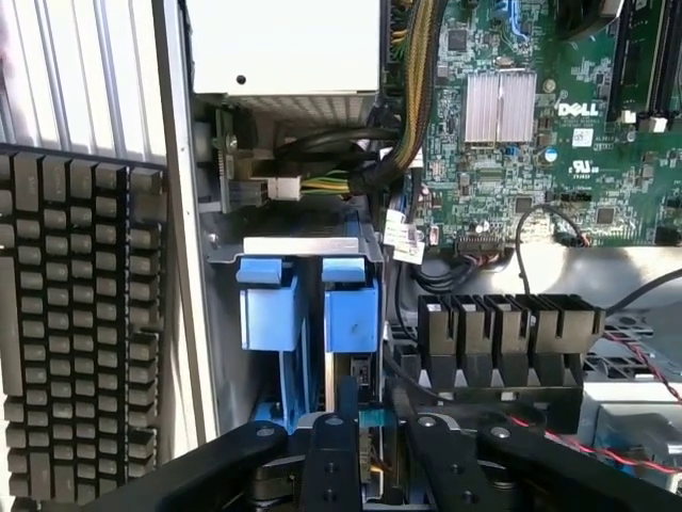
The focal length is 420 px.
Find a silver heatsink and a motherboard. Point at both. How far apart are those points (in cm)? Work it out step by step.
Silver heatsink: pixel (501, 98), depth ≈ 26.9 cm
Motherboard: pixel (544, 117), depth ≈ 27.9 cm
Gap across the image ≈ 3.4 cm
Depth gap = 27.9 - 26.9 = 1.0 cm
Straight-line distance = √(gap across the image² + depth gap²) = √(3.4² + 1.0²) = 3.5 cm
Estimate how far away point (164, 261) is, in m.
0.309
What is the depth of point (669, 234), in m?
0.291
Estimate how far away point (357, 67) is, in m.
0.139
